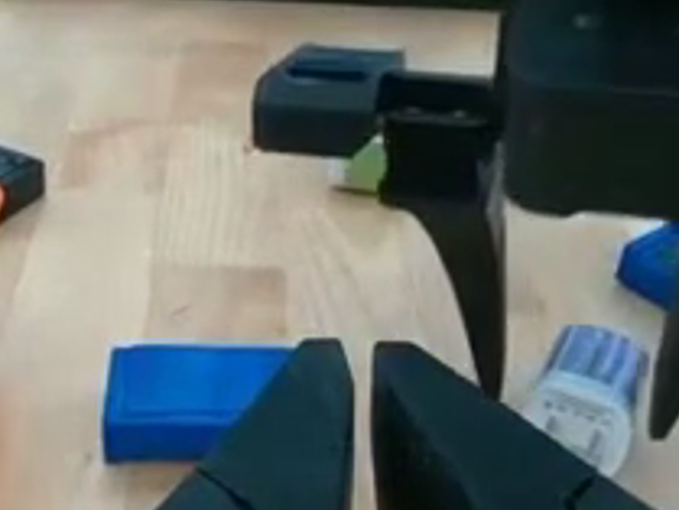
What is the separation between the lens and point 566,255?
0.410 m

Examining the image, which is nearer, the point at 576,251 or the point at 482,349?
the point at 482,349

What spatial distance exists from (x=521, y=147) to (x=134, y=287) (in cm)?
19.3

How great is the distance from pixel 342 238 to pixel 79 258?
100 millimetres

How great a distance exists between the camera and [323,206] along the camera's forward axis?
424mm

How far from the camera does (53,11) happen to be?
1.880 feet

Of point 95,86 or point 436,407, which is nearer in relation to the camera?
point 436,407

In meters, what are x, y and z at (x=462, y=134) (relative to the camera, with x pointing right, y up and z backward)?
(0.030, 0.030, -0.260)

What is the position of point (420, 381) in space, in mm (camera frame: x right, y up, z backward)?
(7, -11, -96)

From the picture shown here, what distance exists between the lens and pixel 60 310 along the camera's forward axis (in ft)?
1.153

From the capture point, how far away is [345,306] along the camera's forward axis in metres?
0.370

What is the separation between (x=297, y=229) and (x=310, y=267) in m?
0.026

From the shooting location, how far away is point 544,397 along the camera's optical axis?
11.83 inches

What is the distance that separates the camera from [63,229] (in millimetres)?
392

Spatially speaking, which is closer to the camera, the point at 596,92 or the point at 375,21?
the point at 596,92

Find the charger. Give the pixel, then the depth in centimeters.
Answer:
(583, 388), 29.8 centimeters

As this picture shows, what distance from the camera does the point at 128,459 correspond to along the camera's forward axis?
29.5 cm

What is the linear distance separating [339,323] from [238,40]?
0.814ft
